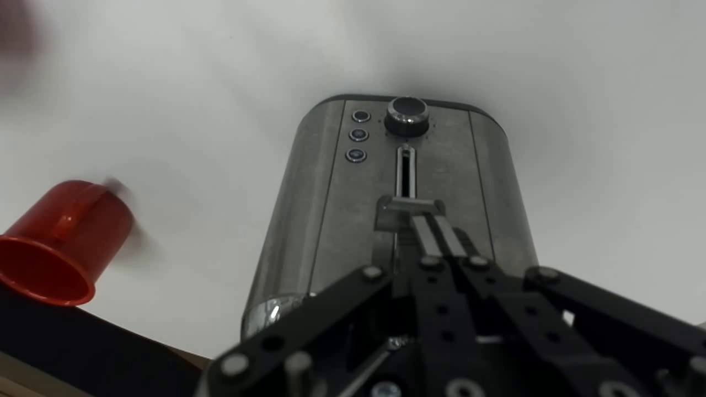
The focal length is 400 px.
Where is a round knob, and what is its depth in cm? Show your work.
Position in the image: (407, 117)
Opposite edges: (386, 116), (428, 116)
Size in the image = 428 - 386 = 42 px
Actual size ≈ 2.5 cm
Depth = focal length × actual size / size in the image = 400 × 2.5 / 42 = 23.8 cm
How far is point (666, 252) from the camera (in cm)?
35.6
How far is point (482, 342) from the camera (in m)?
0.096
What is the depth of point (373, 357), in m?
0.120
